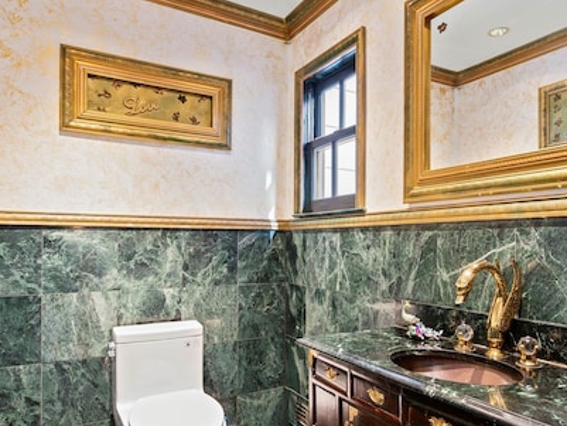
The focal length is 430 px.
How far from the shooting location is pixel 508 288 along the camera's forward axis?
4.88 ft

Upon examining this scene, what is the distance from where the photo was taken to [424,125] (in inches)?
76.7

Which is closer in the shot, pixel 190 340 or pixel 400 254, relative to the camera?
pixel 400 254

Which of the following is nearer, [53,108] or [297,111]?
[53,108]

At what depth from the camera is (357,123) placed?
238 cm

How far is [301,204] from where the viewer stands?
113 inches

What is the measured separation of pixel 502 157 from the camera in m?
1.58

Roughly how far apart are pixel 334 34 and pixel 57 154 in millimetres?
1694

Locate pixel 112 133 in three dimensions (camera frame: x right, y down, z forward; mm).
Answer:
(-963, -442, 2594)

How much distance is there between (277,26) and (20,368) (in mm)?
2586

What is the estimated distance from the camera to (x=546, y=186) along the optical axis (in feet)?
4.61

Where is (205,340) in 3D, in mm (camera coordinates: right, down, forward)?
(-483, 804, 2719)

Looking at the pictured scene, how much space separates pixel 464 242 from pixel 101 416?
215 centimetres

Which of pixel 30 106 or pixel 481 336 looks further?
pixel 30 106

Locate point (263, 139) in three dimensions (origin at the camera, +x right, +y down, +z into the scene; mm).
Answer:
(-127, -498, 3047)

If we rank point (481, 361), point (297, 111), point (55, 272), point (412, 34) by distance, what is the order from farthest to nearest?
point (297, 111) > point (55, 272) > point (412, 34) > point (481, 361)

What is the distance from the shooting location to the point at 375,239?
221cm

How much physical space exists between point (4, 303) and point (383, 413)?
198 cm

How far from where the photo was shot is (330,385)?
166 cm

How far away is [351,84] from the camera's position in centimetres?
264

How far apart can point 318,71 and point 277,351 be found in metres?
1.86

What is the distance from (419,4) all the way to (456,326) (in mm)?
1427

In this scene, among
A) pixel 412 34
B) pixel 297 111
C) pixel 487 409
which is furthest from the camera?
pixel 297 111
